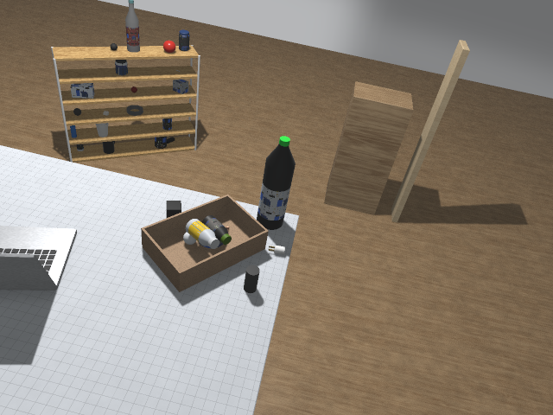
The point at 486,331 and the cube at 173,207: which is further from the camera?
That would be the point at 486,331.
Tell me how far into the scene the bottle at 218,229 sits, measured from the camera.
The depth is 1.28 meters.
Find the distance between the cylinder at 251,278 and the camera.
1.19 meters, roughly.
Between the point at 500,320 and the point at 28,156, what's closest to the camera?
The point at 28,156 is closer to the camera.
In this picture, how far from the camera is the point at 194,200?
The camera is 1.50 meters from the point at 194,200.
